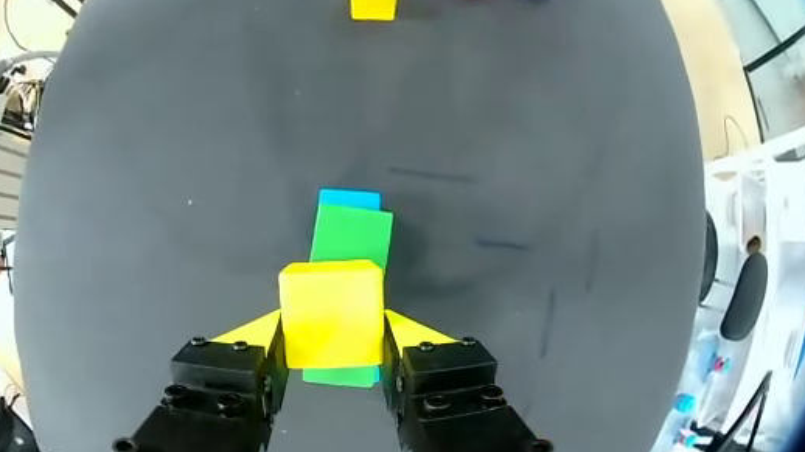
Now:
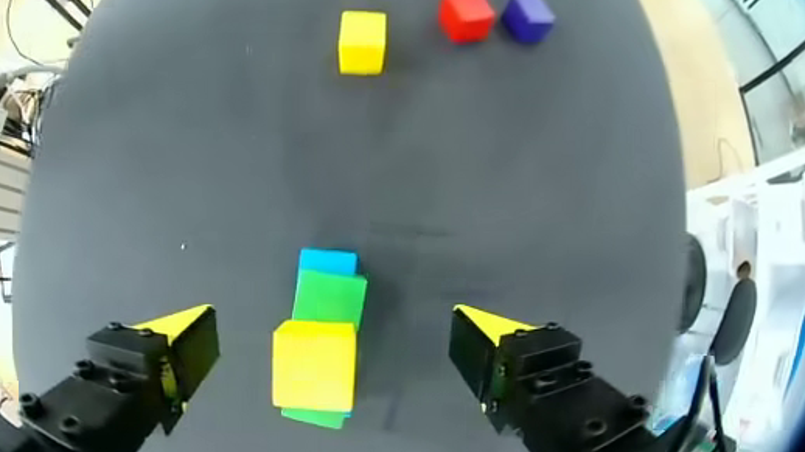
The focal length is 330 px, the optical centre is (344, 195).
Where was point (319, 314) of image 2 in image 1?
[339, 252]
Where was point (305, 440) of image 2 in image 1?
[326, 409]
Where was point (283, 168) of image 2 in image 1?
[297, 115]
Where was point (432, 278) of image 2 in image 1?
[457, 224]
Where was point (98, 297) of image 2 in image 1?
[104, 266]
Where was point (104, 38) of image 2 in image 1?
[104, 12]
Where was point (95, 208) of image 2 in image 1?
[101, 174]
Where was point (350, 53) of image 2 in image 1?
out of view
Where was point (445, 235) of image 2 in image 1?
[468, 179]
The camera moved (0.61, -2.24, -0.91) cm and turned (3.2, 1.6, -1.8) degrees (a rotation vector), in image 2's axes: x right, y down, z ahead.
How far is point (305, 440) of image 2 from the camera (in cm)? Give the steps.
In image 1: (326, 409)
Lens distortion: too large to triangulate
Estimated depth ≈ 17.9 cm
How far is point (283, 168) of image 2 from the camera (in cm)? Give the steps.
In image 1: (297, 115)
Lens distortion: small
Corrected for the turn = (297, 115) rotated by (-3.2, -1.6, 1.8) degrees = (290, 132)
Disparity in y = 132 - 168 = -36 px
Pixels from centre = 132 - 195 = -63 px
Depth = (focal length × move down - pixels from centre × move ahead) / disparity = (330 × (-2.24) - (-63) × (-0.91)) / (-36) = (-739.2 - 57.33) / (-36) = -796.53 / (-36) = 22.1 cm
